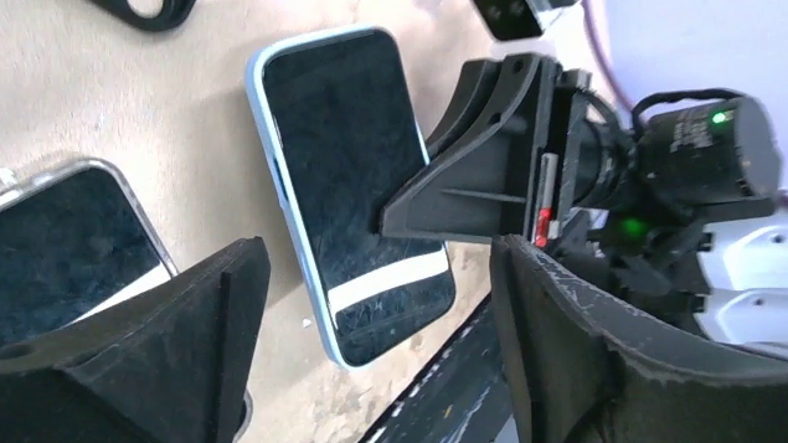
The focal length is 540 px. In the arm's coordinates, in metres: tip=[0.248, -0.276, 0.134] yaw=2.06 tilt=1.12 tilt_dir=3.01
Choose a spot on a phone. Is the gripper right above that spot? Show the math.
Phone: at (344, 145)
Where the gripper would land: (161, 211)
Offset right in the picture ≈ 0.052 m
Offset up in the picture ≈ 0.029 m
Picture right, in the arm's axes = (cos(yaw), sin(yaw)) = (cos(2.06), sin(2.06)) = (-0.470, 0.883)
Picture up, in the arm's axes = (-sin(yaw), cos(yaw)) = (-0.883, -0.470)
Move = offset right × picture right + offset up × picture up = 0.052 × (-0.470, 0.883) + 0.029 × (-0.883, -0.470) = (-0.050, 0.032) m
Target = tip + move = (0.248, -0.276) + (-0.050, 0.032) = (0.198, -0.244) m
Distance to move = √((-0.050)² + 0.032²) = 0.059 m
Lined up (within 0.02 m)? 0.059 ≥ 0.02, so no
